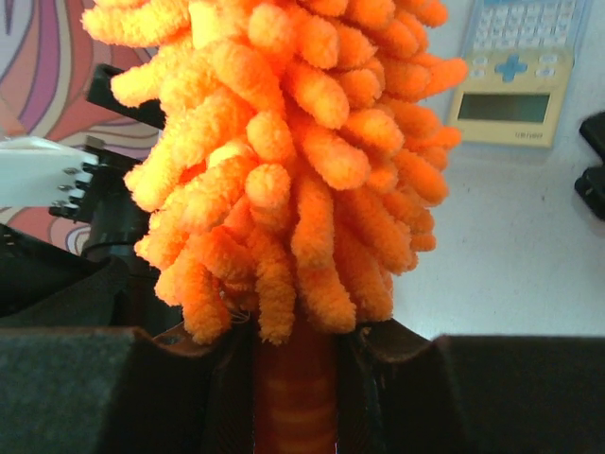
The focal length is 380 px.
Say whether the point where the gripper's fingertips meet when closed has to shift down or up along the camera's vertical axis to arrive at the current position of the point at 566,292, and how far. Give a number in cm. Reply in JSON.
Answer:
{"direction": "down", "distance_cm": 2.6}

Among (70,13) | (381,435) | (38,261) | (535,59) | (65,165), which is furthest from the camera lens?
(70,13)

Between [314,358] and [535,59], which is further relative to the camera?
[535,59]

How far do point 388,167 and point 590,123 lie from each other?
257 millimetres

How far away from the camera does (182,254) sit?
0.085 m

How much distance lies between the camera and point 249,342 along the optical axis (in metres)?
0.084

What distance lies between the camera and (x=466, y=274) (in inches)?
11.68

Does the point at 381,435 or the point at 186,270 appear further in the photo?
the point at 186,270

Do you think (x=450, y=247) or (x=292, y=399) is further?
(x=450, y=247)

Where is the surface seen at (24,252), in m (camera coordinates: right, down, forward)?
(-0.102, 0.008, 0.136)

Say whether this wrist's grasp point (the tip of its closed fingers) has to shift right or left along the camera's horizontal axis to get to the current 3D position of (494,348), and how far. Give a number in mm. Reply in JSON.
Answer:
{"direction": "right", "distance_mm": 19}

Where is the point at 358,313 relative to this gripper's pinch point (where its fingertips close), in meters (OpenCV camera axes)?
(0.016, 0.003, -0.058)

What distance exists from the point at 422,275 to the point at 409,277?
0.011m

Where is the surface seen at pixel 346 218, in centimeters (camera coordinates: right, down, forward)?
(1.1, -0.3, 9.1)

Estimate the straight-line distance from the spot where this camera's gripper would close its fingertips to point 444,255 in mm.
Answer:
198

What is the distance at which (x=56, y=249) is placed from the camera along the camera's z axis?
0.505 feet

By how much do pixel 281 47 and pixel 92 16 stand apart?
42 millimetres

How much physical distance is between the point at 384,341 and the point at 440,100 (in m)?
0.302

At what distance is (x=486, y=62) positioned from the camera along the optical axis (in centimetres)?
29.5

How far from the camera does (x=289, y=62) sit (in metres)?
0.080

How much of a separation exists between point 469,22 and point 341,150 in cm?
30.5

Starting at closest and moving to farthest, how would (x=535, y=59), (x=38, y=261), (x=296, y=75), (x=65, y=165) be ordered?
(x=296, y=75) < (x=38, y=261) < (x=65, y=165) < (x=535, y=59)

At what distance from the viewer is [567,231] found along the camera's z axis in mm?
265

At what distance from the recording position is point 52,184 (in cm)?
21.2

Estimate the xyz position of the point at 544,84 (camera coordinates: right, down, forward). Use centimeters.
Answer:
(17.8, -10.7, 27.1)

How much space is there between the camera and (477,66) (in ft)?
0.977
